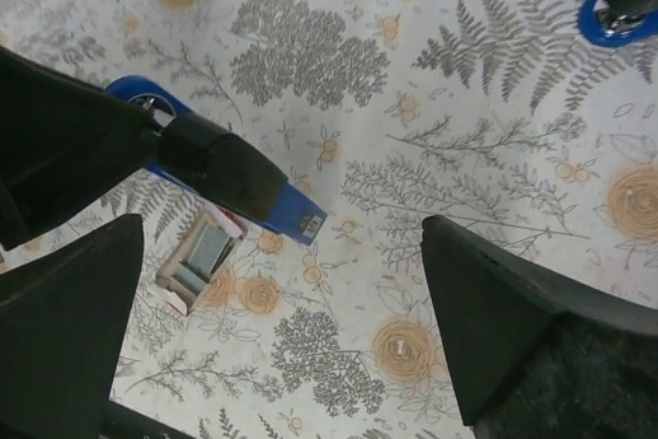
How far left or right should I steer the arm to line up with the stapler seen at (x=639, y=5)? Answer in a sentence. Compared with the fingertips, the stapler seen at (x=639, y=5) sits off to the side by 188 millimeters right.
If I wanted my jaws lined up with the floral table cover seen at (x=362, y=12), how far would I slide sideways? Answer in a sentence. Taken left-right from the claw, the floral table cover is located 57 millimeters right.
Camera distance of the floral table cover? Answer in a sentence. From the viewpoint of this photo, the floral table cover is 358 millimeters away.
